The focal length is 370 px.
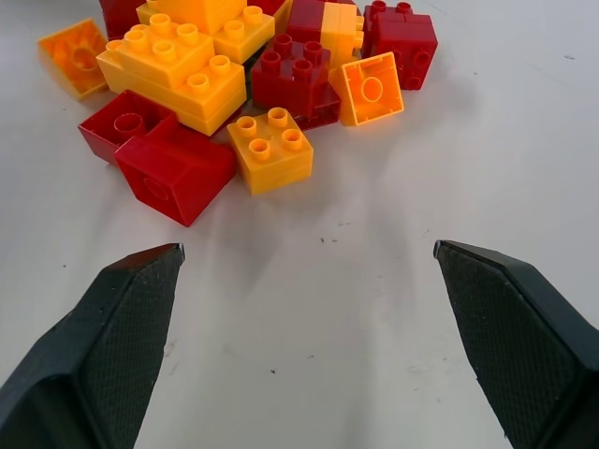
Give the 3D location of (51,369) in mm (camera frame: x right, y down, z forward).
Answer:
(-37, 22, 55)

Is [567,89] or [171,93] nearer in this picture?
[171,93]

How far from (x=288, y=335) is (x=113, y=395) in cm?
8.1

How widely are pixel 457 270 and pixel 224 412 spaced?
87 millimetres

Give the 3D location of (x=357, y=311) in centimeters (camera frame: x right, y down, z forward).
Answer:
(2.4, 3.4, 14.2)

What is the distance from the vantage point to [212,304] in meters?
0.14

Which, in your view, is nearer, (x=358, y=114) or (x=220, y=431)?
(x=220, y=431)

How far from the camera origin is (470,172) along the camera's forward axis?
0.577 ft

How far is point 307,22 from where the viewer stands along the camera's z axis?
187 mm

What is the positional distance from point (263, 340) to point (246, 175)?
0.07 metres

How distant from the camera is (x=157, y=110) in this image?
16.5cm

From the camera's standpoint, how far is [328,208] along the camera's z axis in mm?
166

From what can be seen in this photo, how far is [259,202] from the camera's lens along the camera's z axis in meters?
0.17

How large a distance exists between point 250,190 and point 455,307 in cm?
10.5

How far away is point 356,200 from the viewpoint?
6.61 inches

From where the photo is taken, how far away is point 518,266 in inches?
2.95

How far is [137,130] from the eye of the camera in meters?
0.15

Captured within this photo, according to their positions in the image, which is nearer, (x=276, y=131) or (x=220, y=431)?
(x=220, y=431)

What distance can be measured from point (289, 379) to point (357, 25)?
171mm

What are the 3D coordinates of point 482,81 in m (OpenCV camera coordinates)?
(0.110, -0.084, 0.215)

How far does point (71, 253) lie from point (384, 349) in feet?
0.43
